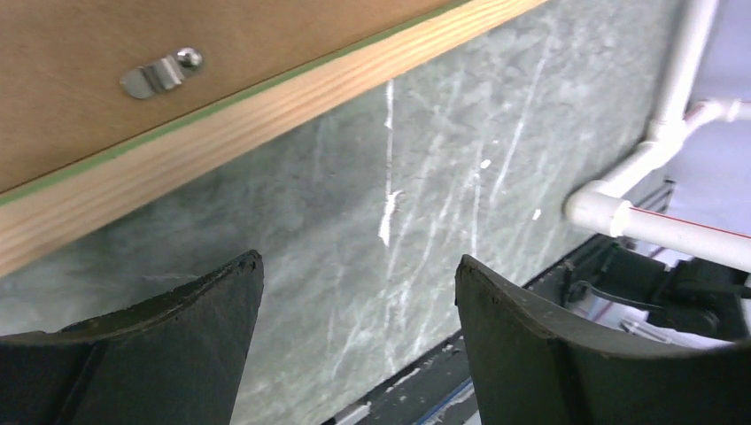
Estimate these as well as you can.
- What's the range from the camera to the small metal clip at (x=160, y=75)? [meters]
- It's roughly 0.10 meters from the lens.
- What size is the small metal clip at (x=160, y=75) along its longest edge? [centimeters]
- around 2 centimeters
